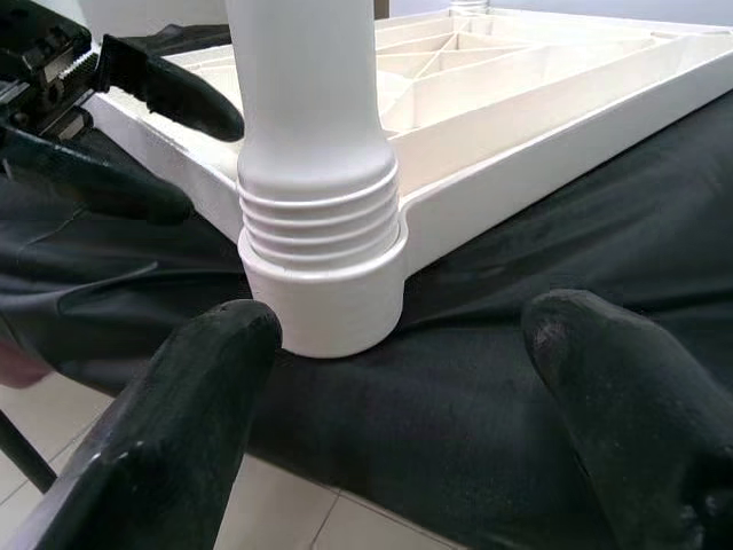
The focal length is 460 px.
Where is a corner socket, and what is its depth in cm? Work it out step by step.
Location: (320, 288)
Edge pixels: (238, 181), (397, 173)
Size in the image = sqrt((397 - 238)^2 + (181 - 173)^2) = 159 px
True size ≈ 4.7 cm
Distance = focal length * true size / size in the image = 460 * 4.7 / 159 = 13.6 cm
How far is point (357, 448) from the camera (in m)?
0.141
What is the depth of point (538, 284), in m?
0.183
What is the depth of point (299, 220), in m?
0.130
